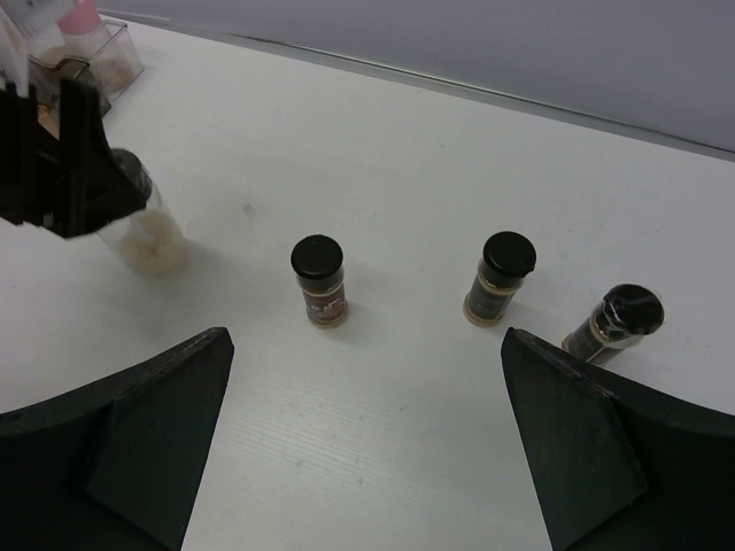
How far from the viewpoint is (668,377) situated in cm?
40.3

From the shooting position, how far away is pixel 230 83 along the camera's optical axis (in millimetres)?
606

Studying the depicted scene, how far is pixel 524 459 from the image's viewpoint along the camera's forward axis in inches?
14.62

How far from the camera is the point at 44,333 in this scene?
43.3 cm

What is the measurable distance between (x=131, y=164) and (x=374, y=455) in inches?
12.06

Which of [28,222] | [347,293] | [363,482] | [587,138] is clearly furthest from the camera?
[587,138]

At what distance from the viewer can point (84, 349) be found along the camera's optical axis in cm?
42.4

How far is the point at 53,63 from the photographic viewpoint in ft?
1.750

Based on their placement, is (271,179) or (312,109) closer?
(271,179)

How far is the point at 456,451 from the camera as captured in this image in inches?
14.78

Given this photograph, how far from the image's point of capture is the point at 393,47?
2.008ft

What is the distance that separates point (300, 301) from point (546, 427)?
1.153 feet

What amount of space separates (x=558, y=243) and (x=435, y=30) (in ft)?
1.030

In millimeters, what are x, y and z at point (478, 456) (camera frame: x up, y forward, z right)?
(-151, 374, 95)

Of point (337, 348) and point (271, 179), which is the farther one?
point (271, 179)

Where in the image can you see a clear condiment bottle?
(142, 226)

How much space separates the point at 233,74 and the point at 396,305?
409 millimetres

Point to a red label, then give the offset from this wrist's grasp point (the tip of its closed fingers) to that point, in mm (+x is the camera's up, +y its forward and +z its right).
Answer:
(318, 281), offset (15, 200, -34)

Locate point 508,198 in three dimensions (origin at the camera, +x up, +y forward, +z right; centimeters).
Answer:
(8.5, 50.4, 16.1)
